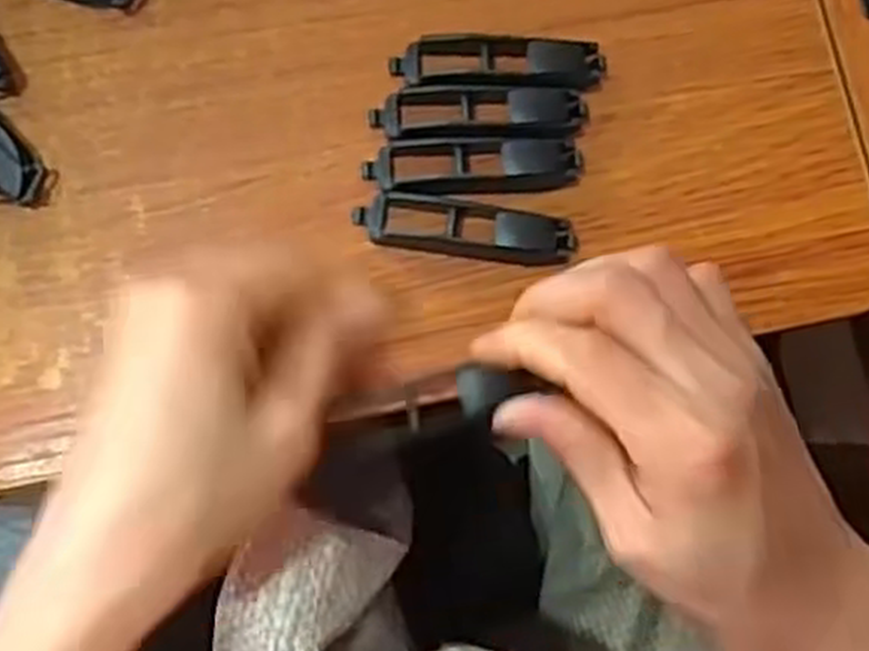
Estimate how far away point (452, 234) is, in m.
0.350
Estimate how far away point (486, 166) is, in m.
0.353
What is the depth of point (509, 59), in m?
0.358
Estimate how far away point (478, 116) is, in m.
0.358
